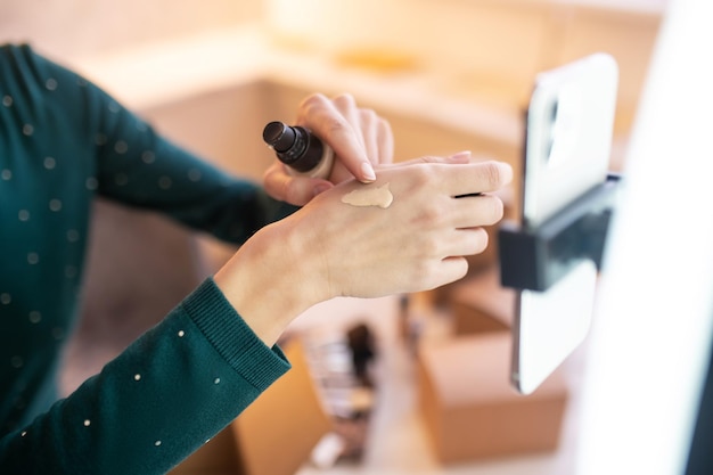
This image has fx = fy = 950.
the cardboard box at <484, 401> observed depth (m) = 0.687
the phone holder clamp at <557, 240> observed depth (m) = 0.468
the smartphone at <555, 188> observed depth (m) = 0.465
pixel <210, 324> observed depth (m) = 0.455
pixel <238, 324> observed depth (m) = 0.457
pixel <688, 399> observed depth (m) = 0.418
